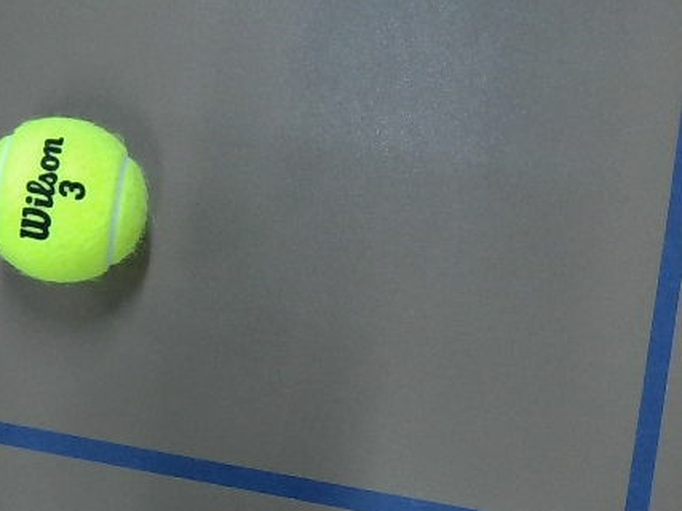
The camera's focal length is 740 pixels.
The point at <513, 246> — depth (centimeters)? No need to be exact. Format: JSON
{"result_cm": 34}

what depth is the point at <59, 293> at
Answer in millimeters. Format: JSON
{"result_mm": 338}

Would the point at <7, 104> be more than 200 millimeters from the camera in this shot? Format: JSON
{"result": true}

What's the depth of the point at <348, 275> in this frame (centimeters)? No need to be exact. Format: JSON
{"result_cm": 34}

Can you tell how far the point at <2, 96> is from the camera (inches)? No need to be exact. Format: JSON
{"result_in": 14}

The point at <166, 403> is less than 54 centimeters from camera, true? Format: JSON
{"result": true}

